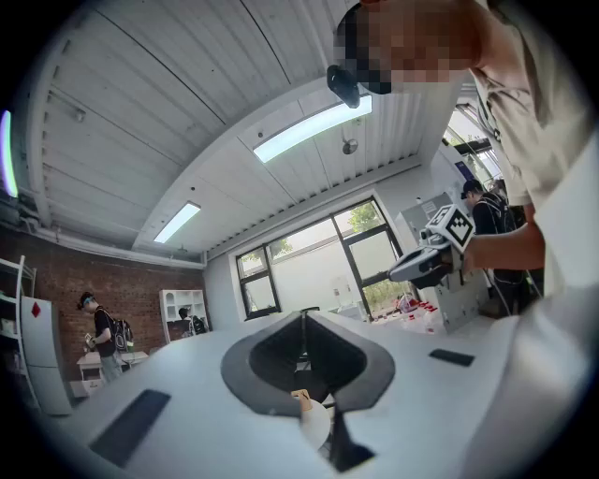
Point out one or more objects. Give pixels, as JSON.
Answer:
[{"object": "box", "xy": [300, 398]}]

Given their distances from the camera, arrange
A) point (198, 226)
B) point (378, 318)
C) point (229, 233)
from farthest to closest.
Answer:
point (229, 233)
point (198, 226)
point (378, 318)

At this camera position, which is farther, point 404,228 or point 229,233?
point 229,233

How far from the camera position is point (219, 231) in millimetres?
2800

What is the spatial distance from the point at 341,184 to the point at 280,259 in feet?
6.670

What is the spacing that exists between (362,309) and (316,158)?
2.631 meters

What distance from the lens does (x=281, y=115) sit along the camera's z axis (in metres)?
1.177

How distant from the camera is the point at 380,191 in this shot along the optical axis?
241.3 centimetres

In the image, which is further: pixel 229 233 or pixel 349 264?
pixel 229 233

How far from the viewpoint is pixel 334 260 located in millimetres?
2731

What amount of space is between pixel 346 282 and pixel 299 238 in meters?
1.439

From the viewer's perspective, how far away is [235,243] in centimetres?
312.8

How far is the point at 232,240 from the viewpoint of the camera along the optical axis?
10.439ft

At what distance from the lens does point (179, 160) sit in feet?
3.905

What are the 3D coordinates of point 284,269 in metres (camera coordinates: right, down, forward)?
(-0.342, 0.671, 3.028)

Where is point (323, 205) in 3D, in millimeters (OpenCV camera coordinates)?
(444, -666, 2697)

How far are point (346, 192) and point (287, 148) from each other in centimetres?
162.9

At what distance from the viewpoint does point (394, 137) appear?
173.4 centimetres
